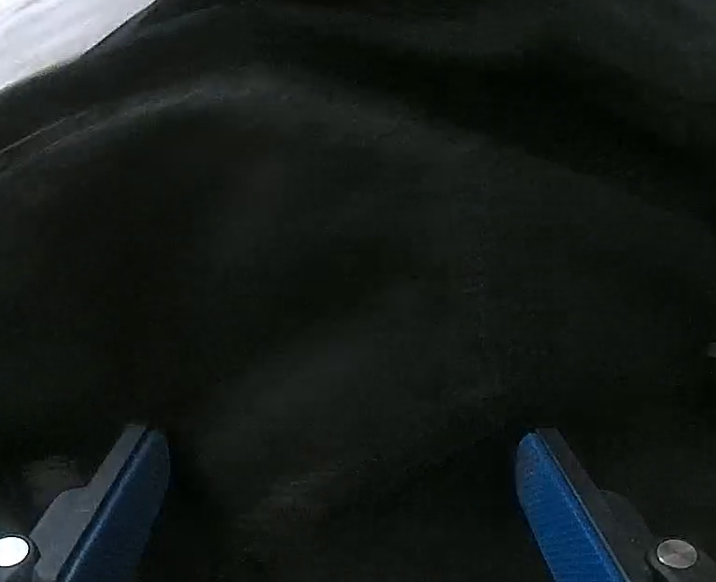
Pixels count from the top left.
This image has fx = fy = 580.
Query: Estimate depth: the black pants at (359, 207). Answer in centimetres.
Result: 14.6
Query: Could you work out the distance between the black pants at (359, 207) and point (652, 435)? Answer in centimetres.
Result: 10.3
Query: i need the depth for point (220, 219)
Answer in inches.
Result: 5.6
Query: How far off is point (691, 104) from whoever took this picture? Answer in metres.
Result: 0.176
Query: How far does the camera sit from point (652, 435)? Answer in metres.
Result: 0.144
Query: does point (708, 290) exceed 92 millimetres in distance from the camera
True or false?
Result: true
